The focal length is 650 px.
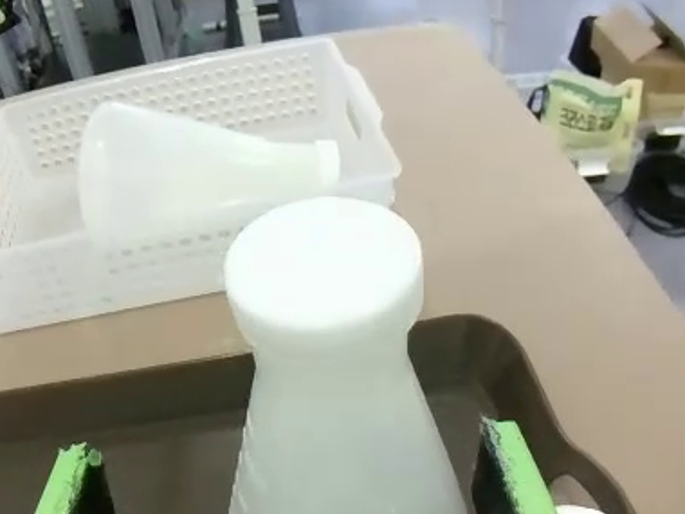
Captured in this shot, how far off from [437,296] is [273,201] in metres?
0.116

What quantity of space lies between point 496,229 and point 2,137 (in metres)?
0.389

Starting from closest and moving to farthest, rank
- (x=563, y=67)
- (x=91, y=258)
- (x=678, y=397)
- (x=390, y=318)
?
(x=390, y=318) < (x=678, y=397) < (x=91, y=258) < (x=563, y=67)

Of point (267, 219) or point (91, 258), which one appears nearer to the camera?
point (267, 219)

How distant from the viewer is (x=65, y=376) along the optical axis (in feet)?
1.199

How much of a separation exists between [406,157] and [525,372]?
0.243 metres

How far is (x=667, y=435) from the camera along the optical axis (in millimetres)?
309

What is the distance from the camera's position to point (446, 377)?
1.116 ft

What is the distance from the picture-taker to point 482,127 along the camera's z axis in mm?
546

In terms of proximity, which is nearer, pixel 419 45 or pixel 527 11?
pixel 419 45

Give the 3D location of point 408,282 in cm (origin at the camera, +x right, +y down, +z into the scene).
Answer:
(1.6, 0.6, 15.8)

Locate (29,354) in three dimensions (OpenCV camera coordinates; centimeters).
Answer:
(-19.9, 6.1, 38.1)

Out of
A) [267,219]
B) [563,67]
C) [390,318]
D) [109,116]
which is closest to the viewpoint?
[390,318]

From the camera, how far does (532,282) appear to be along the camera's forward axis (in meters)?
0.402

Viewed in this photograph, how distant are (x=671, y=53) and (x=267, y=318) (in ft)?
7.028

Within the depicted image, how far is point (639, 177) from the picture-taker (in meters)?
1.927

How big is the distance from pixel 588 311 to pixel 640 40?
184.7cm

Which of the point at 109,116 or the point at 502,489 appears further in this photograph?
the point at 109,116

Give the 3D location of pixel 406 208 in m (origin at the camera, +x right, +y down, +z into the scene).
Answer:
(0.046, -0.035, 0.465)

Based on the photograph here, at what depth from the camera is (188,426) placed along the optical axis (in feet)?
1.081

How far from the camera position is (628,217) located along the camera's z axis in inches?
72.98

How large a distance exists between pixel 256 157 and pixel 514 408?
0.733 feet

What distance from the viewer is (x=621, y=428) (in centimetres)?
31.5
